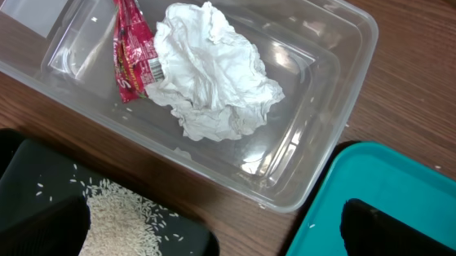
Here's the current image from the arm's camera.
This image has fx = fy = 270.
> To bring the red wrapper located at (136, 62) horizontally closer to the white tissue located at (218, 90), is moving it rightward in the image the wrong way?
No.
> For a person standing opposite the camera and facing it, which side of the white tissue located at (218, 90) is the red wrapper located at (136, 62) on from their point of view, left or right?
Right.
